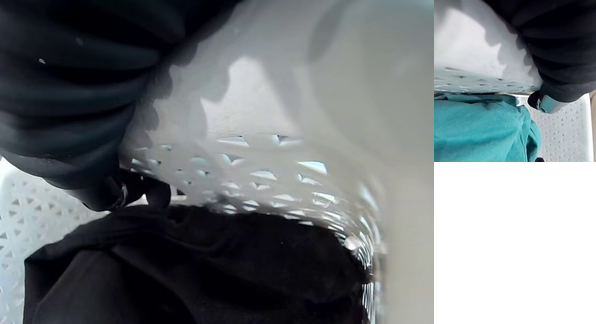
Can you tell how far the basket wall @ column 271, row 101 is from the camera? No need to be exact. Write numbers in words. -> six centimetres
At what distance from the camera does point column 285, row 50 appear? No need to be exact. Write numbers in words. -> five centimetres
Depth estimate for point column 259, row 58, please. No need to be exact. Write numbers in words. -> five centimetres
